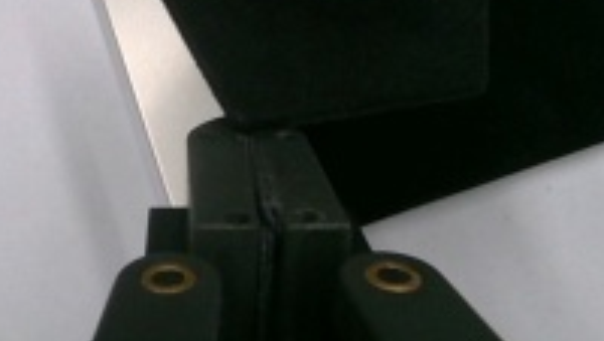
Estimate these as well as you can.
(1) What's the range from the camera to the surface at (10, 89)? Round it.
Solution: ~17 cm
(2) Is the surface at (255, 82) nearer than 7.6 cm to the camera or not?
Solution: No
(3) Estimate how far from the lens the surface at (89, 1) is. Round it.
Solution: ~18 cm
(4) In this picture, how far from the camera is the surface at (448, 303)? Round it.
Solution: ~7 cm
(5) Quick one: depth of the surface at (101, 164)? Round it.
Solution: ~17 cm
